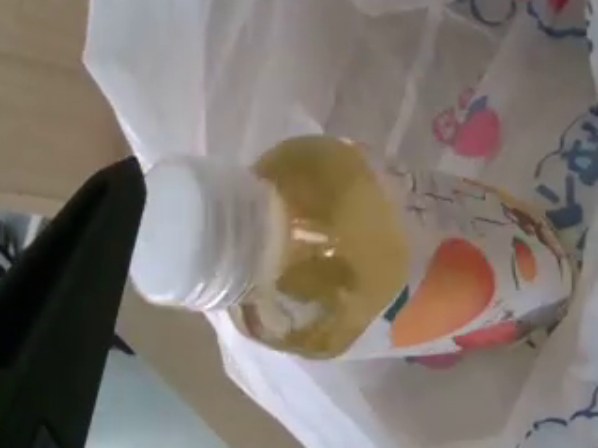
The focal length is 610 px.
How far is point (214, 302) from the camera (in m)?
0.154
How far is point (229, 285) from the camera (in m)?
0.152
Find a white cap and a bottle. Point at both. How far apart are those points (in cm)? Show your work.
White cap: at (209, 209), depth ≈ 14.5 cm
Bottle: at (366, 257), depth ≈ 16.5 cm
Difference in the image plane ≈ 4.1 cm
Depth difference = 16.5 − 14.5 = 2.0 cm
Distance = √(difference in the image plane² + depth difference²) = √(4.1² + 2.0²) = 4.6 cm
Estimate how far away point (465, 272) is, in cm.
19.2
